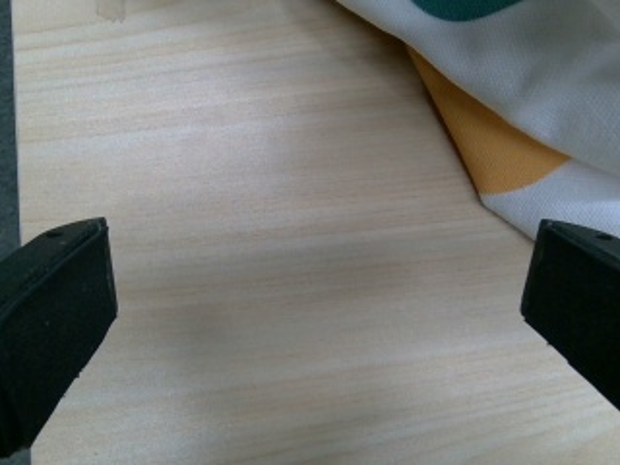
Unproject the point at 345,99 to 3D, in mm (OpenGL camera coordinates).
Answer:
(12, 45, -142)

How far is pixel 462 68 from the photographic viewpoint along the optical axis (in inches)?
4.45

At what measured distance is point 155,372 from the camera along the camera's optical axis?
124 millimetres

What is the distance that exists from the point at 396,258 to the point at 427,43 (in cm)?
6.3

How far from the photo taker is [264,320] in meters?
0.129

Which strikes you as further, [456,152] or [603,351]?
[456,152]

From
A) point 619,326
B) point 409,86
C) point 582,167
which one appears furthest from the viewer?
point 409,86

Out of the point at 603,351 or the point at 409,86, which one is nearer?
the point at 603,351

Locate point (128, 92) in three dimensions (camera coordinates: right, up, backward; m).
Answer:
(-0.060, 0.046, -0.135)

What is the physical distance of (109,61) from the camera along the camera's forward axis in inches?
5.34

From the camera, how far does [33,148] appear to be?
0.423ft

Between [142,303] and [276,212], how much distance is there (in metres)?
0.050

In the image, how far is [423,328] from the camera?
0.134 meters

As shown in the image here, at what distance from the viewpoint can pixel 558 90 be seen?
103 millimetres

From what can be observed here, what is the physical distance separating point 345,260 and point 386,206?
2.2 centimetres

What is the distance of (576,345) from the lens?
0.083m

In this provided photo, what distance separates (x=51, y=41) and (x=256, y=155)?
3.09 inches

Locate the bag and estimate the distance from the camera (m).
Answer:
(558, 107), 0.105 m
